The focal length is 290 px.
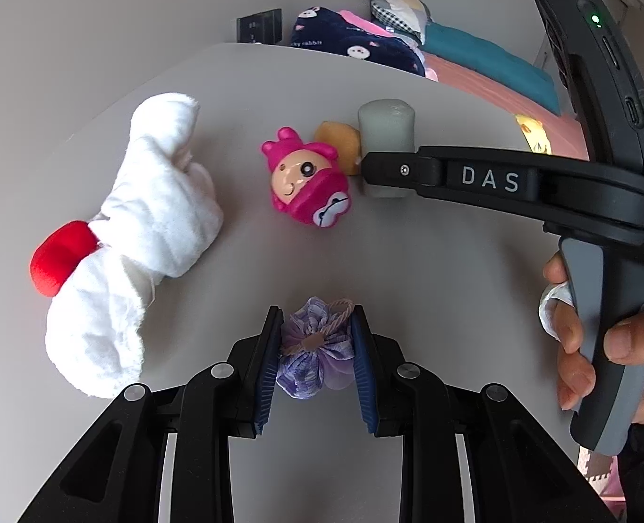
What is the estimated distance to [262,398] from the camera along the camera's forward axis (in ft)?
0.242

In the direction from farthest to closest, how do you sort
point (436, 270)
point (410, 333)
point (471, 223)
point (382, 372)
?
point (471, 223), point (436, 270), point (410, 333), point (382, 372)

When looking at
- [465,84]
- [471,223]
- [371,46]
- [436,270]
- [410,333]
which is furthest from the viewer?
[465,84]

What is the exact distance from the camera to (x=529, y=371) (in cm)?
12.8

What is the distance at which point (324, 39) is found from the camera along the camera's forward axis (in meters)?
0.477

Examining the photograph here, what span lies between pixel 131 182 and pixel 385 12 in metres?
1.812

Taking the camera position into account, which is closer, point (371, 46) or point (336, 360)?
point (336, 360)

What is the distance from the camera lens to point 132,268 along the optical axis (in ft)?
0.342

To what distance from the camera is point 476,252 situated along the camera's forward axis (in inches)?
6.67

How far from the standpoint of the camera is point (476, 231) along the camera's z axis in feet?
0.590

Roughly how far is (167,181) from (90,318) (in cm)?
6.9

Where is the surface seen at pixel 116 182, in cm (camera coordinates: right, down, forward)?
(-10.2, -3.8, 11.5)

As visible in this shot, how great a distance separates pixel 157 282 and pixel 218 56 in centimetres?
37.4

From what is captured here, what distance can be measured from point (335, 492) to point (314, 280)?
0.102 m

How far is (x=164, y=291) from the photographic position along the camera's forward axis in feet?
0.433

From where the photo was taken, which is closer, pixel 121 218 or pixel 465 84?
pixel 121 218

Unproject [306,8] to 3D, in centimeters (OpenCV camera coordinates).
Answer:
(-3.9, -67.8, 56.7)

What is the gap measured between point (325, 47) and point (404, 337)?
1.925 feet

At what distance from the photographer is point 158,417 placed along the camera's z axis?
63 millimetres

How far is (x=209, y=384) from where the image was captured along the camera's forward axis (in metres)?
0.069

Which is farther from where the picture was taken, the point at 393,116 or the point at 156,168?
the point at 393,116

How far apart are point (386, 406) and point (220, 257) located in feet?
0.372

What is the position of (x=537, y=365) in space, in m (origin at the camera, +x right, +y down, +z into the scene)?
(0.127, 0.062, 0.130)
